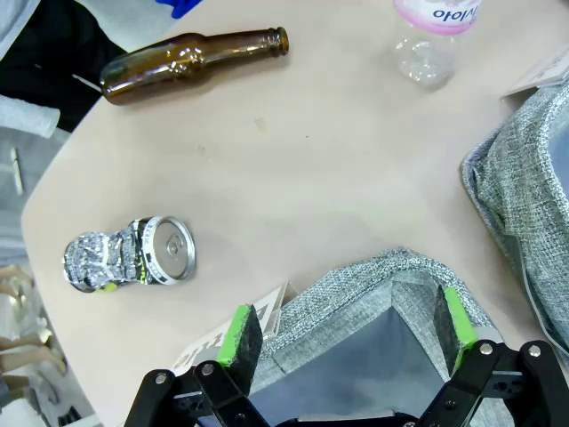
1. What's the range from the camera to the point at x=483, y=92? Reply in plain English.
In camera coordinates, the point at x=483, y=92 has a depth of 8.5 inches.
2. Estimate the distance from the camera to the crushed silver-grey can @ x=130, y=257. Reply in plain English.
From where the picture was taken, the crushed silver-grey can @ x=130, y=257 is about 9.4 inches away.
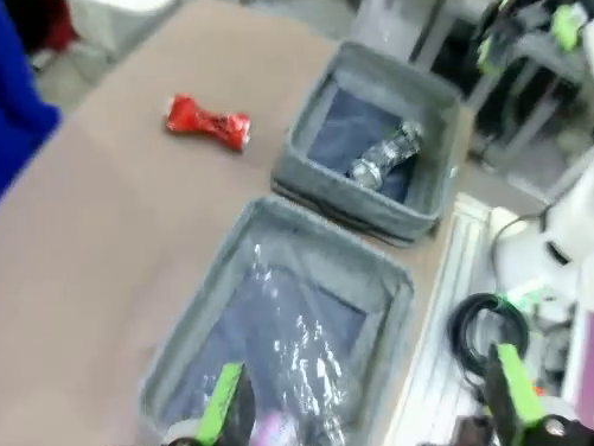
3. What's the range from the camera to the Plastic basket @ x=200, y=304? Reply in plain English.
In camera coordinates, the Plastic basket @ x=200, y=304 has a depth of 17.8 inches.
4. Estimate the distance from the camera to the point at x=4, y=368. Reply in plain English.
From where the picture was taken, the point at x=4, y=368 is about 15.7 inches away.
